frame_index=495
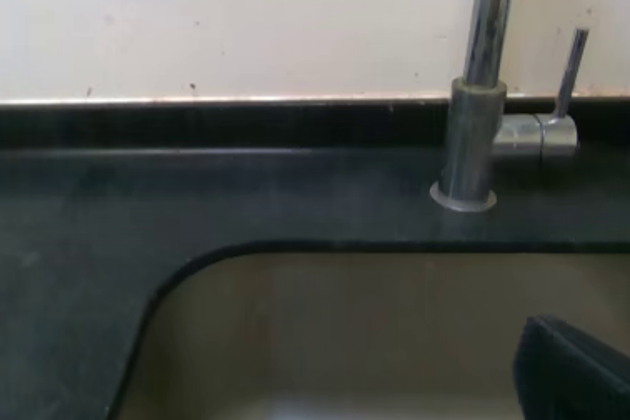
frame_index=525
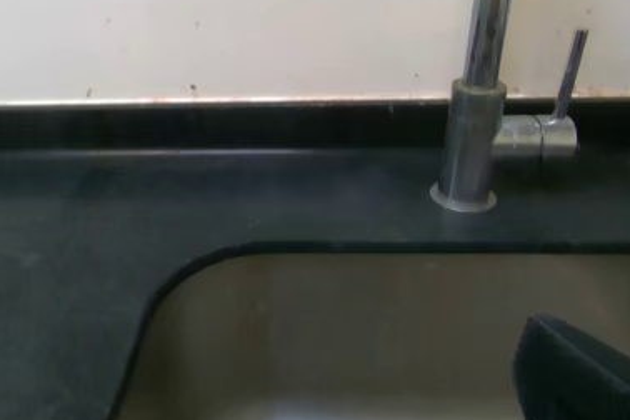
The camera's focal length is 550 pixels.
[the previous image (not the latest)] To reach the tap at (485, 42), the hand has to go right.
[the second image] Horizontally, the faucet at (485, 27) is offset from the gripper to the right.
